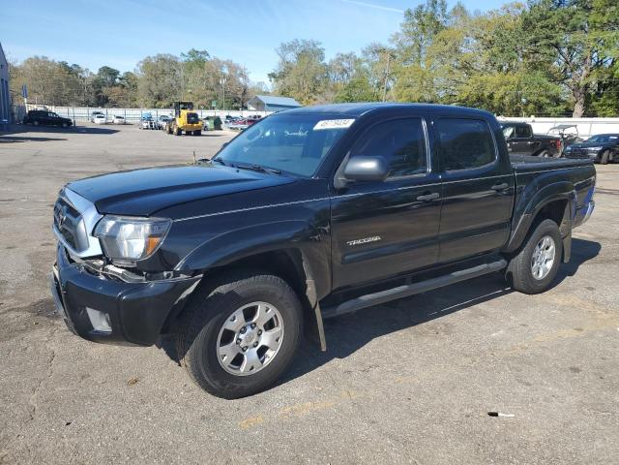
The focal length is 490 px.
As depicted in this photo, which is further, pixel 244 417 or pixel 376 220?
pixel 376 220

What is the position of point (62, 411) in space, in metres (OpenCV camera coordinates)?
(-1.51, 1.09, 3.03)

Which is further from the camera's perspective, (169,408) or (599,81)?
(599,81)

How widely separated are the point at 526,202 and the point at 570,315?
1162mm

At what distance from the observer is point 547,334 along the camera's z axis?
4.34 meters

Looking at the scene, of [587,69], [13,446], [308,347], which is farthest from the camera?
[587,69]

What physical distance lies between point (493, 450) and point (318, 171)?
2044 mm

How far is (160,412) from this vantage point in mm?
3068

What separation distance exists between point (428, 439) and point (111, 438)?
182cm

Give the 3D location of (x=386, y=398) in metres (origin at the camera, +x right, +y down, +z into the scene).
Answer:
(0.51, 1.10, 3.29)

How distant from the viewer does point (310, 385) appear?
3.44 m

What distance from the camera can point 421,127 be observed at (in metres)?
4.08

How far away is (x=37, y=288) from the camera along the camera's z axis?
5.08 m

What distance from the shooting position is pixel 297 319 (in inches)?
133

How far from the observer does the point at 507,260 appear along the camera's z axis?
5.18m

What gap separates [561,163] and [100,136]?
3873cm

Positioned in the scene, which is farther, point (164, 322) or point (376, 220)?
point (376, 220)

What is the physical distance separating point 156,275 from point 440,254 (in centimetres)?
245

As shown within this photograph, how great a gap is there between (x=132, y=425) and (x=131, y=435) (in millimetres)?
94

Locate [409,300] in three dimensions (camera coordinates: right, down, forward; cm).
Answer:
(103, 70, 507)

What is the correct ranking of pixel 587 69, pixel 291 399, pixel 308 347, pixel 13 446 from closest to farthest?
1. pixel 13 446
2. pixel 291 399
3. pixel 308 347
4. pixel 587 69

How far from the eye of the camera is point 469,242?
4.49 m

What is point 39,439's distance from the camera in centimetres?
277
